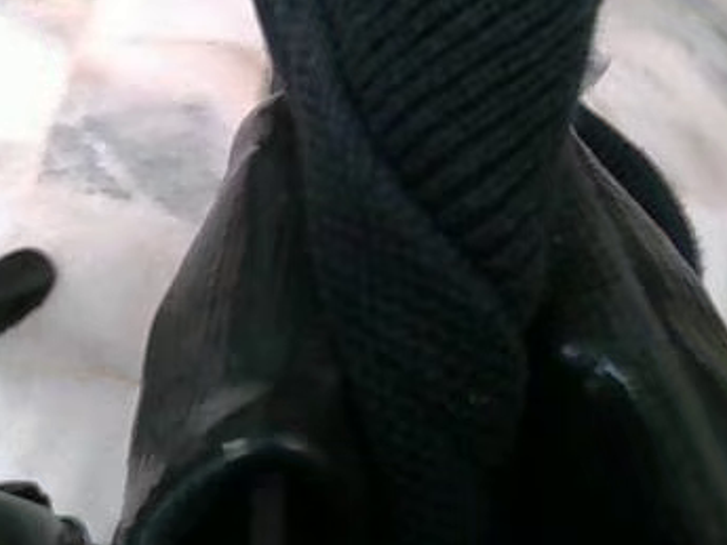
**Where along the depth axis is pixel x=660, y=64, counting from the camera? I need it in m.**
approximately 1.021 m

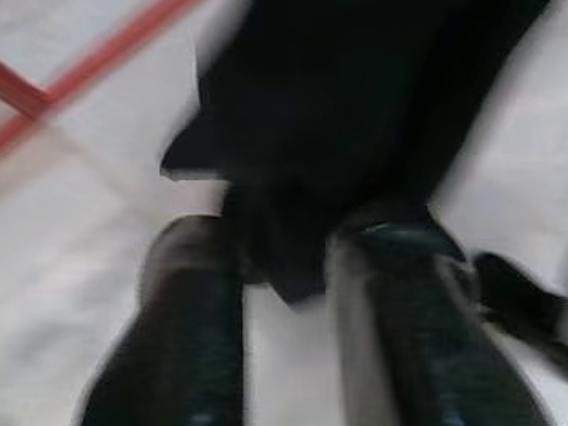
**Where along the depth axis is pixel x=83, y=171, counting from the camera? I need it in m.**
approximately 0.806 m

